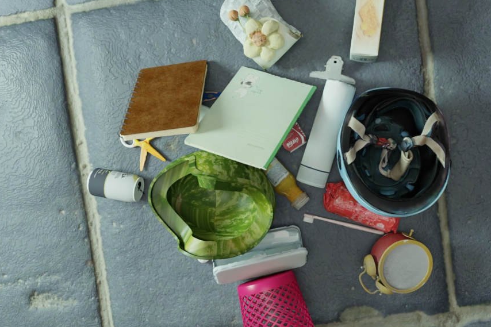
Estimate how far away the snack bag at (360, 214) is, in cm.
112.8
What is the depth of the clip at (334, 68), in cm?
114.2
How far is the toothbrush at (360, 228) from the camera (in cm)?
117.0
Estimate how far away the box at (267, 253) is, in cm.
113.6
